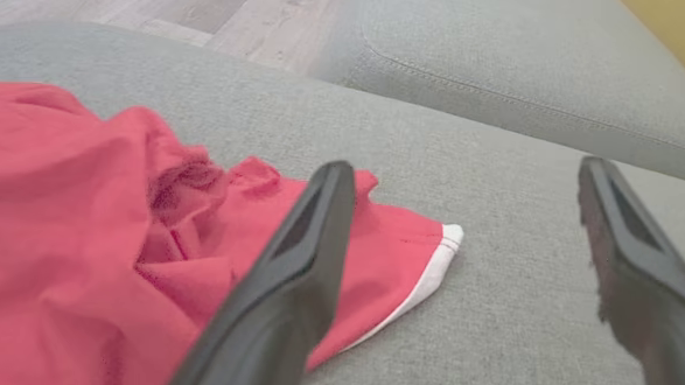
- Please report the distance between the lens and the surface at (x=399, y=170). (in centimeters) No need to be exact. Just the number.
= 35
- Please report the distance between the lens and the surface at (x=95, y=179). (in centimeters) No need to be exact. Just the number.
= 22
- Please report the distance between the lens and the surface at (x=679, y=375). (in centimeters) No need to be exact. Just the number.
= 6
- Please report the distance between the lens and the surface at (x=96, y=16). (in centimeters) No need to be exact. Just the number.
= 121
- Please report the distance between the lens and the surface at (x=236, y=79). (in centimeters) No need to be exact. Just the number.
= 42
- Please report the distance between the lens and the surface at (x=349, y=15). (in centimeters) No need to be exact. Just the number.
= 71
